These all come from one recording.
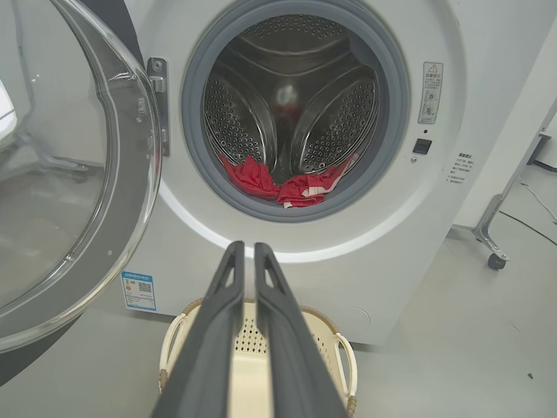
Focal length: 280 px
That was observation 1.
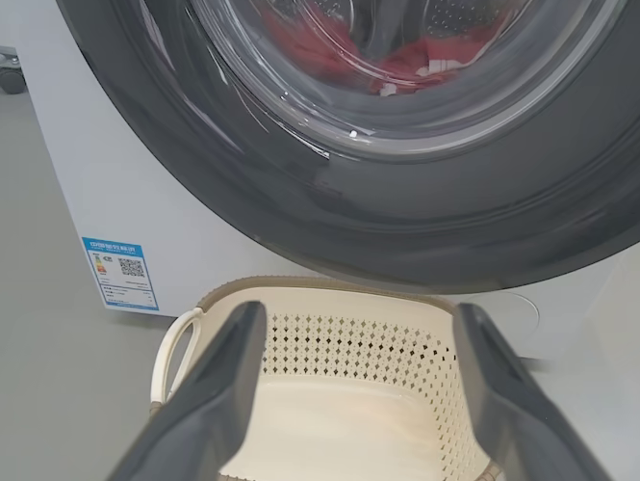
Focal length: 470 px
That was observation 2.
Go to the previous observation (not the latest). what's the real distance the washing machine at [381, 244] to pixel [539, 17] 351 mm.
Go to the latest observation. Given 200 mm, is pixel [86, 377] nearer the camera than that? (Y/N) N.
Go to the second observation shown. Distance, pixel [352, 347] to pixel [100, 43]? 356 mm.
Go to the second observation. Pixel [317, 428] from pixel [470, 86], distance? 363 mm.
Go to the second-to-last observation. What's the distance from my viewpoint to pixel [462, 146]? 417 mm.
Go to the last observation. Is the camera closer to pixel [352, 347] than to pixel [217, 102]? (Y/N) N.
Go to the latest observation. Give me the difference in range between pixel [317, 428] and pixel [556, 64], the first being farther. 165 mm.
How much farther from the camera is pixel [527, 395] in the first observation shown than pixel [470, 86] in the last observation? 252 mm.
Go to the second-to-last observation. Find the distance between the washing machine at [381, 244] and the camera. 500 mm.
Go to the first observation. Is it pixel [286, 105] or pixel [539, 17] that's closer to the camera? Pixel [539, 17].
